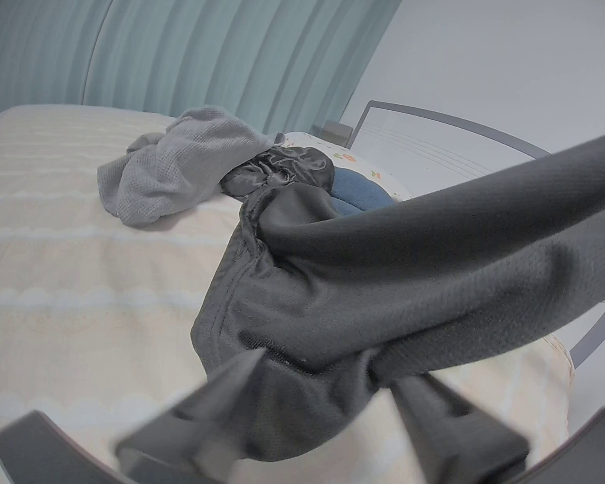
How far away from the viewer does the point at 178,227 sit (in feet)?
0.67

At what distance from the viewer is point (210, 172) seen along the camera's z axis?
250 mm

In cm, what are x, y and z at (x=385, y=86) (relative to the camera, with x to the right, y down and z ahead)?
(48.0, -94.7, 101.0)

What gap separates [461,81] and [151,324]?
1.18m

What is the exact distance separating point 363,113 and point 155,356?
55.39 inches

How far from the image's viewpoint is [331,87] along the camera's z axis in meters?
1.27

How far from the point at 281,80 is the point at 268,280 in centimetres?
143.9

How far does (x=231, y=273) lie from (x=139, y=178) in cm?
13.2

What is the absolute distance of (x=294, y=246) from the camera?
17.7 cm

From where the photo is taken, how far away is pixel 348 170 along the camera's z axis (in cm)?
37.0

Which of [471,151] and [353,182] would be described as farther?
[471,151]

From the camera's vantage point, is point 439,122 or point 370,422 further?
point 439,122

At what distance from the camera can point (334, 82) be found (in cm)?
124.5

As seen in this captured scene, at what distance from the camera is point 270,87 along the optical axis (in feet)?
3.71

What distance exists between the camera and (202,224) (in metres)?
0.22

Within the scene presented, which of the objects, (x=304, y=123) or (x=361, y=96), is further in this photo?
(x=304, y=123)

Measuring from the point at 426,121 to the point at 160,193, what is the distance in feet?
3.31

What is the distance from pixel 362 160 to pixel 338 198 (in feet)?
1.40

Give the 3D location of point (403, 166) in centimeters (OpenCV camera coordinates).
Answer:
(45.2, -34.8, 84.1)

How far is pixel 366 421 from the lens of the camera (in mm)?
103

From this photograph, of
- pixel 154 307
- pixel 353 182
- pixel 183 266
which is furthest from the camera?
pixel 353 182

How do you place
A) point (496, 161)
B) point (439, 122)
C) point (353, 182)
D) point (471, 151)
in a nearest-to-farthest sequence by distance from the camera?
point (353, 182) → point (496, 161) → point (471, 151) → point (439, 122)

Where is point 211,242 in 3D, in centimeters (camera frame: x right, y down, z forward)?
(-9.4, 0.0, 20.4)
